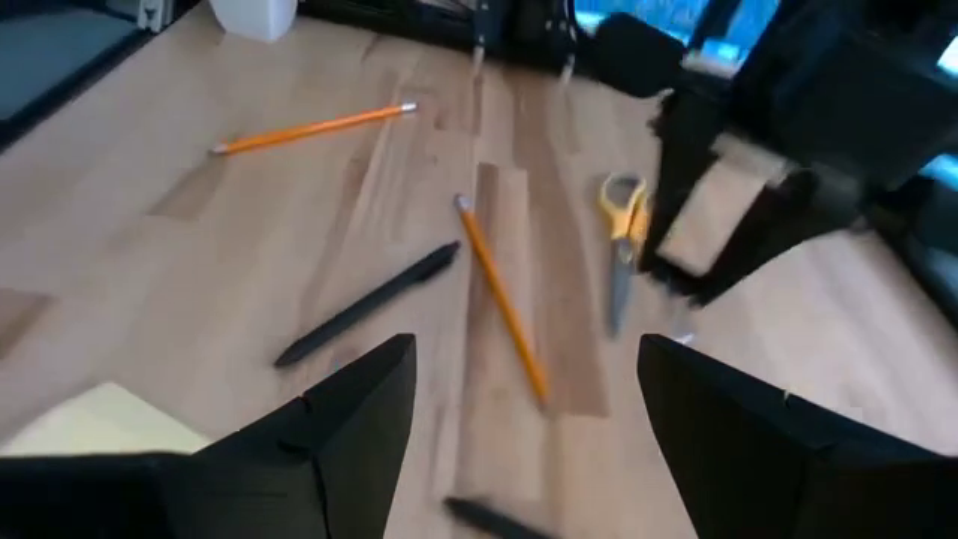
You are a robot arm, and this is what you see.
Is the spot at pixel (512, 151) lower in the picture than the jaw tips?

Nope.

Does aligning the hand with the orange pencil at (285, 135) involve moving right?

Nope.

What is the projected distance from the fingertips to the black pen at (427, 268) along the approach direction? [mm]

206 millimetres along the approach axis.

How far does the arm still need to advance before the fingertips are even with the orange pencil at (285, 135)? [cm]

The orange pencil at (285, 135): 30.7 centimetres.

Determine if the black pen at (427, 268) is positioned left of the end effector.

Yep.

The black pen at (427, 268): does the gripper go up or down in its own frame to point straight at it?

Move the gripper down.

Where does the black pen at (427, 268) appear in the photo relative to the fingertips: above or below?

The black pen at (427, 268) appears above the fingertips in the photo.

